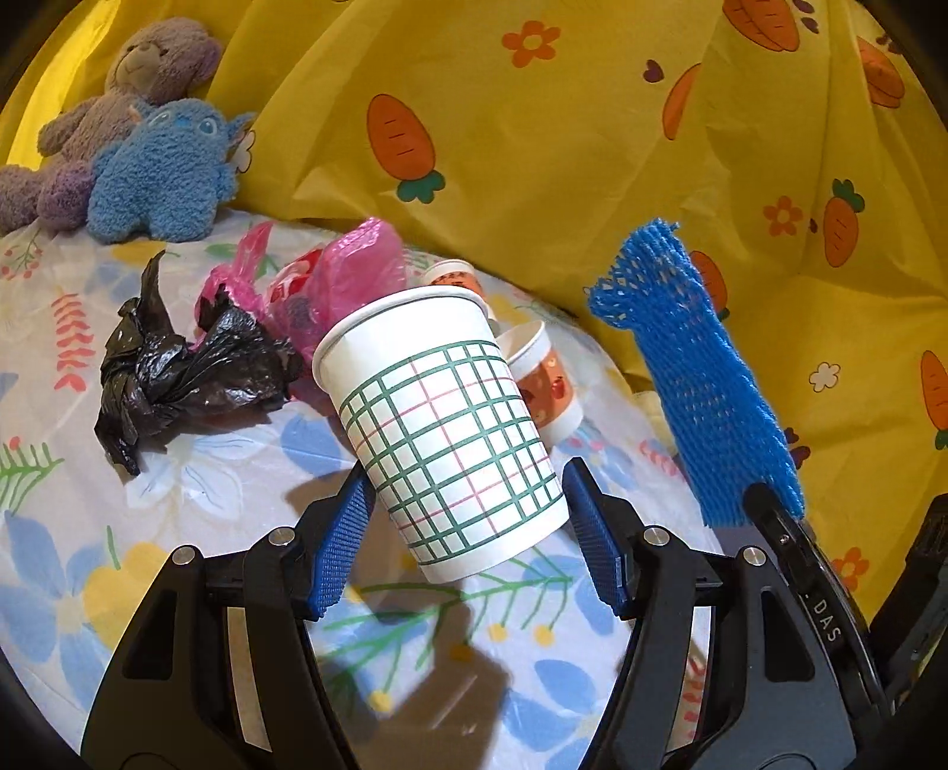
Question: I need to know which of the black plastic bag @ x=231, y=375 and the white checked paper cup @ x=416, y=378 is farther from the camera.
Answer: the black plastic bag

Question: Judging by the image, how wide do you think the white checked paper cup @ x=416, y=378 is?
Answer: 1.9 in

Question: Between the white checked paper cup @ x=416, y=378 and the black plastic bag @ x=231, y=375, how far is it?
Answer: 5.0 in

